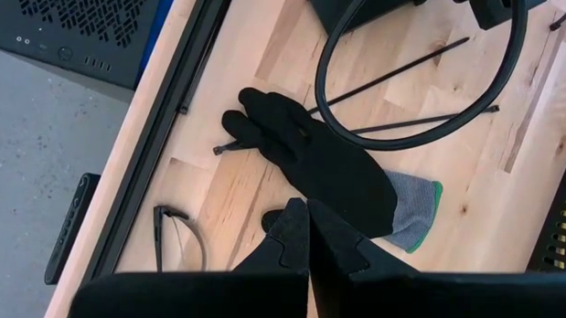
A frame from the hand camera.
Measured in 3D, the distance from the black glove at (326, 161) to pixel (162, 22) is 416 mm.
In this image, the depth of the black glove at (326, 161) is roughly 299 mm.
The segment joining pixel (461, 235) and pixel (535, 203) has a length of 102 mm.
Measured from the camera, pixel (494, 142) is 335 mm away.
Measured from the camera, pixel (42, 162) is 1015 mm away.
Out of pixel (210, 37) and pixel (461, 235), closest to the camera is pixel (210, 37).
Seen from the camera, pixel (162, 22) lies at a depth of 520 mm.
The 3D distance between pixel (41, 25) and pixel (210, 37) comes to 427 mm.
